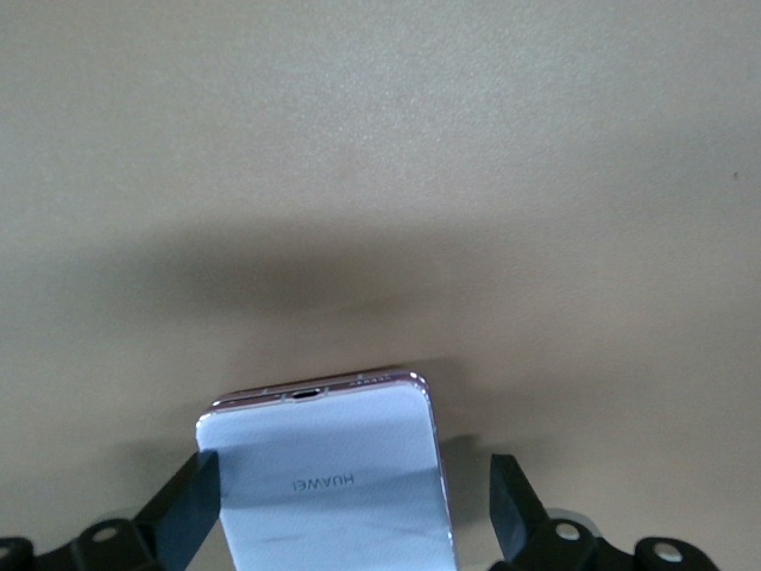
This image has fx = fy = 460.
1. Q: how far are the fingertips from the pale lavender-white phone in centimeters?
Approx. 2.0 cm.
